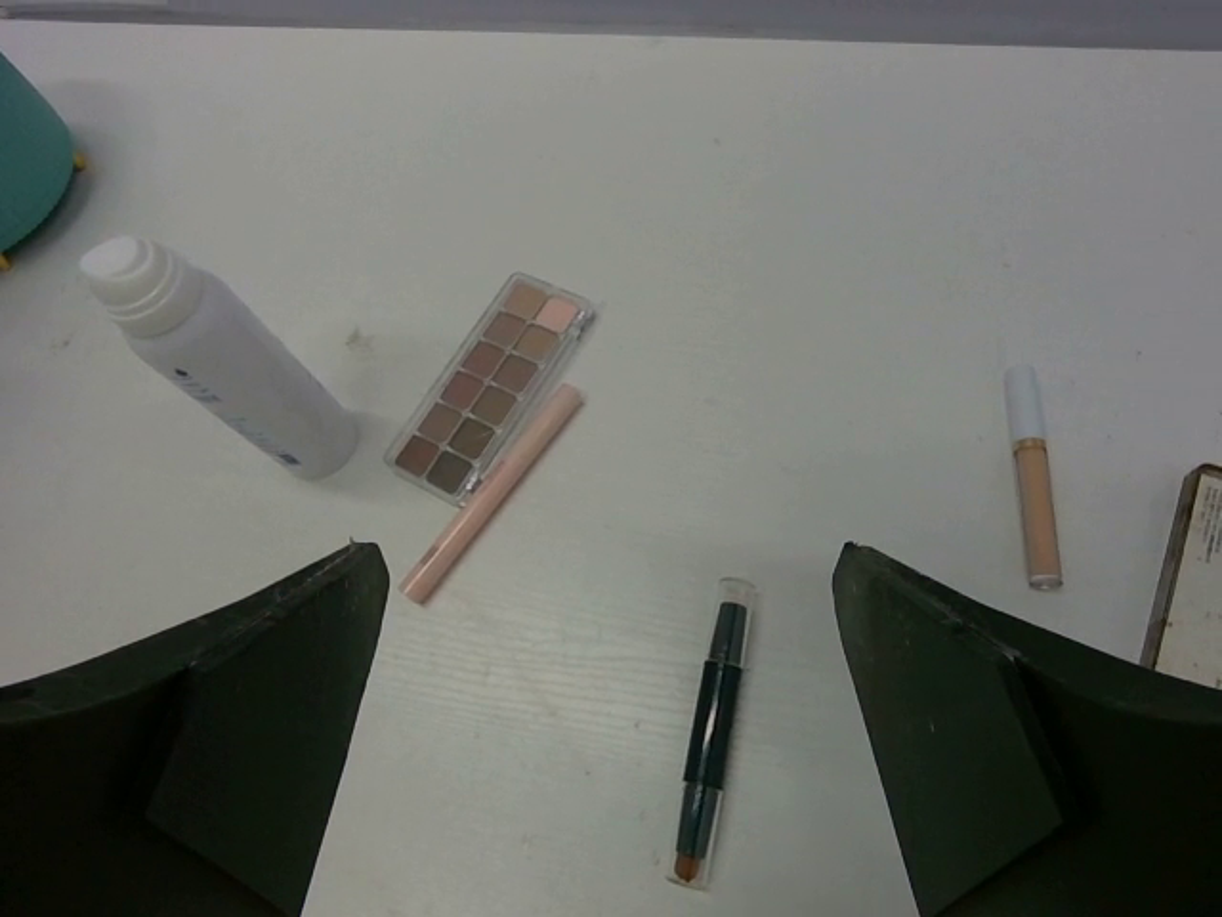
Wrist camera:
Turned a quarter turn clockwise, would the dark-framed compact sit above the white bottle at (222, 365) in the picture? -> no
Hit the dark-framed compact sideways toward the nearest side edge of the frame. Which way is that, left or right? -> right
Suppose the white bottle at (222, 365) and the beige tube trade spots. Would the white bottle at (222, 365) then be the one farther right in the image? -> yes
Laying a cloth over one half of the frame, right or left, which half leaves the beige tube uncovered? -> left
